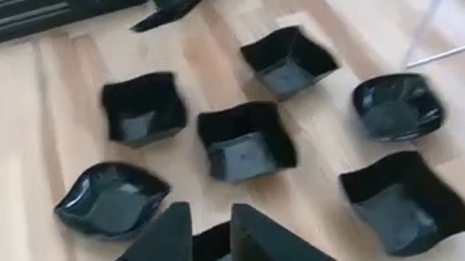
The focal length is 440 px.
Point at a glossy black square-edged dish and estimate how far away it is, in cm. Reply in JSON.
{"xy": [407, 204], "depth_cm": 40.1}
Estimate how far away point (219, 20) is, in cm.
59.2
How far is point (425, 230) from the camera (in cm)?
38.4
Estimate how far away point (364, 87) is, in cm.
45.7
